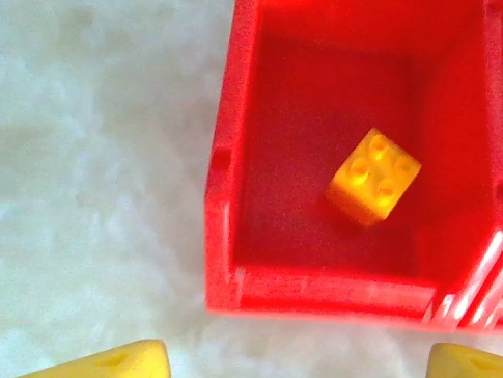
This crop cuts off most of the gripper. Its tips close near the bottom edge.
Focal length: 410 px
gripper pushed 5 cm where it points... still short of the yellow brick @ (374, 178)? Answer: Yes
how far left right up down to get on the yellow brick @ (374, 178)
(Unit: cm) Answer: right: 3.7, up: 0.0
